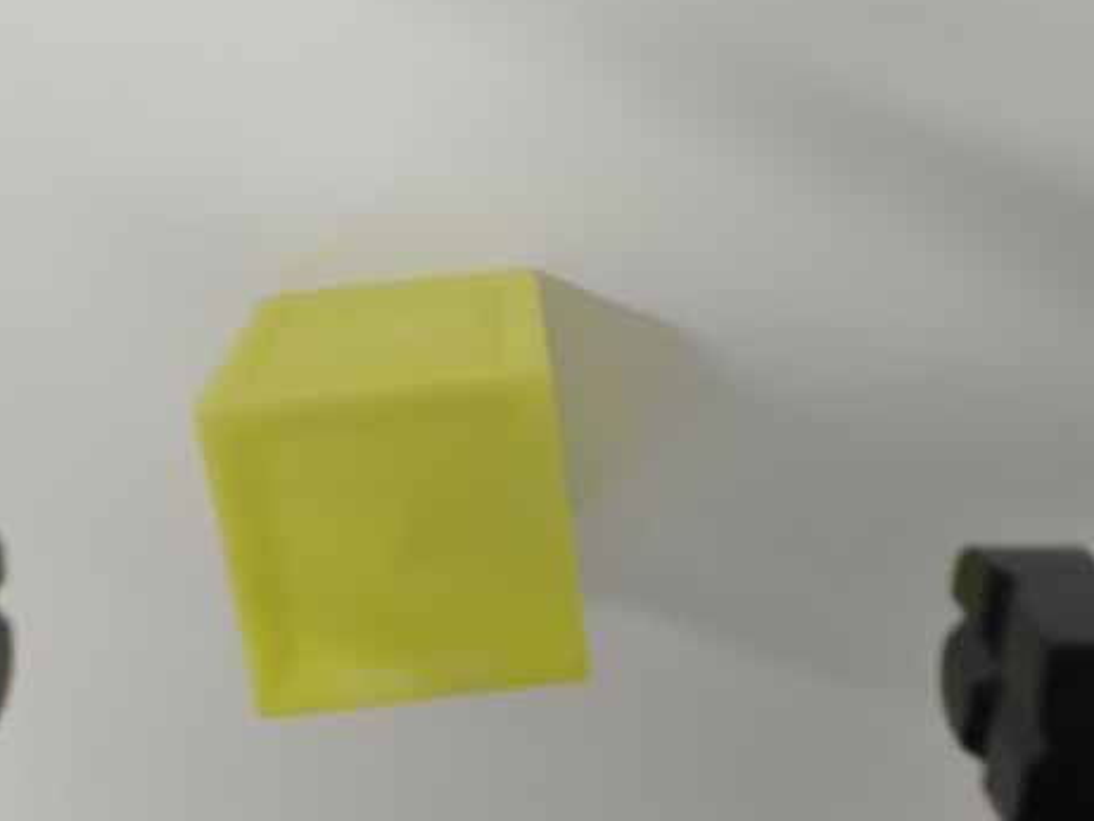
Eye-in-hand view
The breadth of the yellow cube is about 5.2 centimetres.
